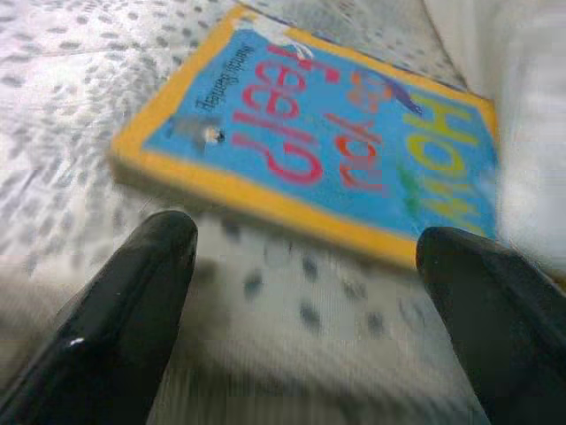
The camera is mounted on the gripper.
distance from camera to the book at pixel (309, 142)? I need it in centimetres. -> 15.6
Give the depth of the spot at pixel (258, 319) relative to the camera. I need it in centimetres. -> 10.4
the spot at pixel (54, 259) or the spot at pixel (229, 22) nearer to camera -> spot at pixel (54, 259)
How far does the book at pixel (309, 142) sit from the spot at pixel (229, 22)? I need it in centimetres. -> 11.0
Range to the spot at pixel (94, 253)? I need it in centimetres. -> 10.5
How far into the scene is the spot at pixel (98, 208), counting from the camera? I need it in centimetres. -> 11.5
What's the spatial distance between the spot at pixel (304, 275) and the spot at pixel (54, 259)? I need it in centimetres. -> 7.4
Quick sanity check: the spot at pixel (10, 304) more than 20 centimetres out from the camera? True or false? -> False.
